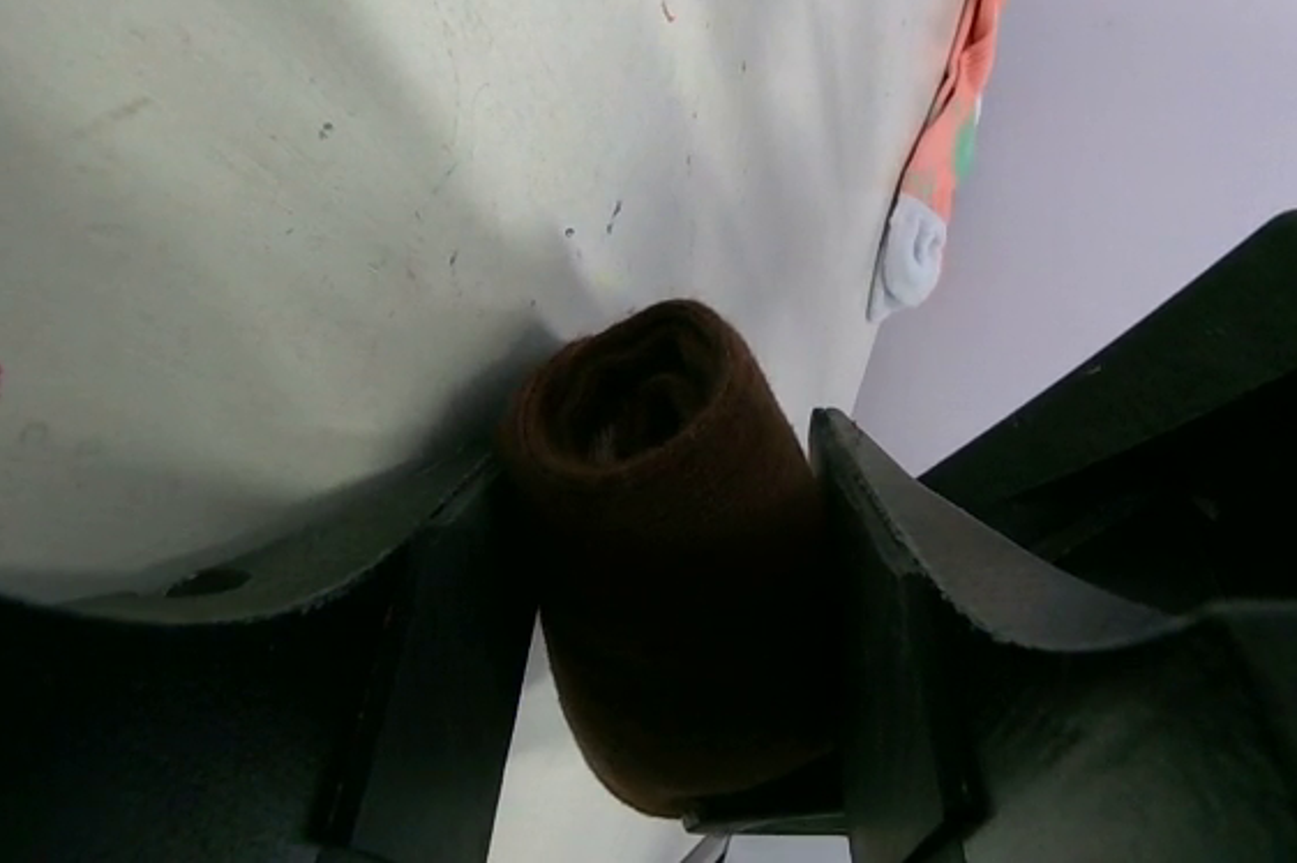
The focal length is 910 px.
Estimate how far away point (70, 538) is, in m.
0.07
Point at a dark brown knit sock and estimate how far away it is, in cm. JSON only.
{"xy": [656, 464], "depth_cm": 11.1}
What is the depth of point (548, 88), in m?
0.13
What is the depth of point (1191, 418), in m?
0.12
